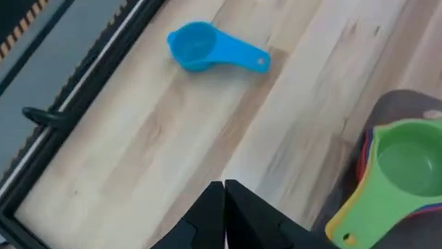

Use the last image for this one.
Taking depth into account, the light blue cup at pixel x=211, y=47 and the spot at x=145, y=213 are 23.2 cm apart.
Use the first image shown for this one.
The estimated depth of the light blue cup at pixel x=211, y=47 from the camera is 41.2 cm.
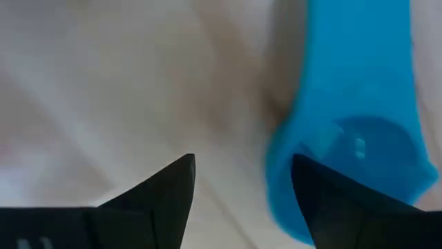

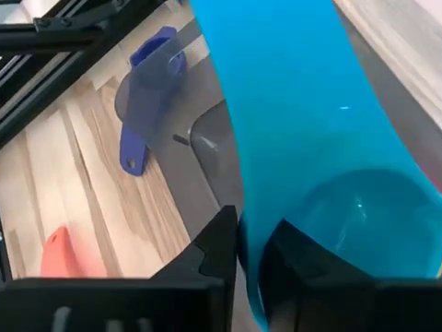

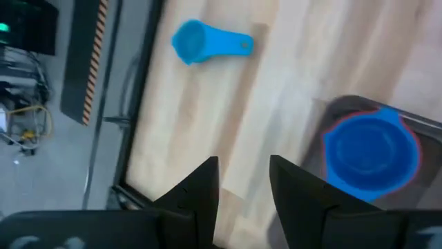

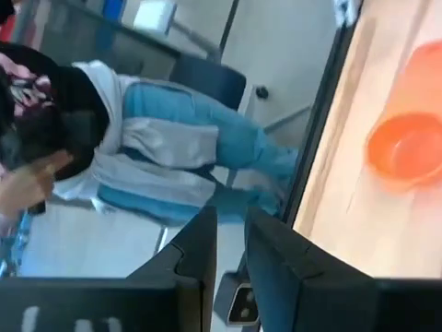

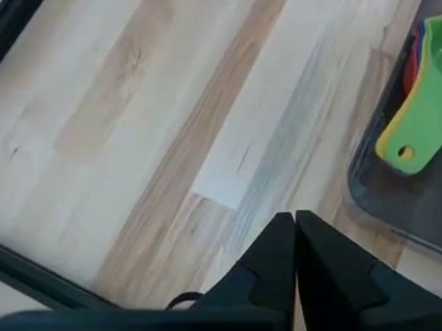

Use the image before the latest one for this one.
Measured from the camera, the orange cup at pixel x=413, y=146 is 24.0 cm away.
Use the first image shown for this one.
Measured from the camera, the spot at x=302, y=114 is 37.7 cm away.
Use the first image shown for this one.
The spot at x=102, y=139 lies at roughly 40.8 cm from the camera.
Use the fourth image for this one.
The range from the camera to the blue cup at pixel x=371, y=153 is 26.6 cm.
